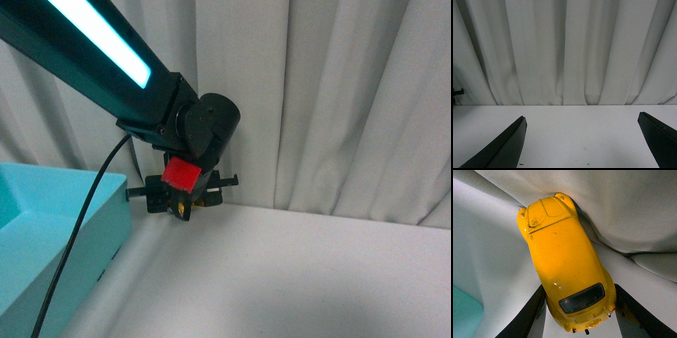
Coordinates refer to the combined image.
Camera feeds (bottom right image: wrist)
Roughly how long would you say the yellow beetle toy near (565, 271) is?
83 millimeters or so.
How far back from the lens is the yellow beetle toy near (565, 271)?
Somewhere near 73 millimeters.
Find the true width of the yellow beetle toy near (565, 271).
34 millimeters or so.
